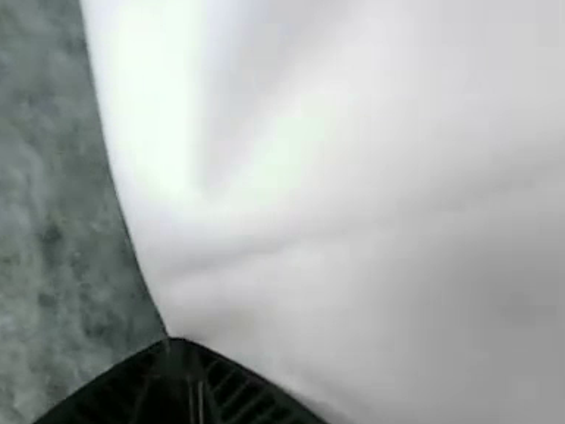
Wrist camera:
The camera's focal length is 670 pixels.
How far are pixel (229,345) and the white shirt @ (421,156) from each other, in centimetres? 5.3 centimetres
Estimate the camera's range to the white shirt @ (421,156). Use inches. 5.3 inches
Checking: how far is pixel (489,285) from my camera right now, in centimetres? 14.2 centimetres
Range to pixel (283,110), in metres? 0.130 metres
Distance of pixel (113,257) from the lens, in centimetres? 12.7 centimetres
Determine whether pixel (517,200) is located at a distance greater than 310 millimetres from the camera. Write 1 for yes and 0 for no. 0
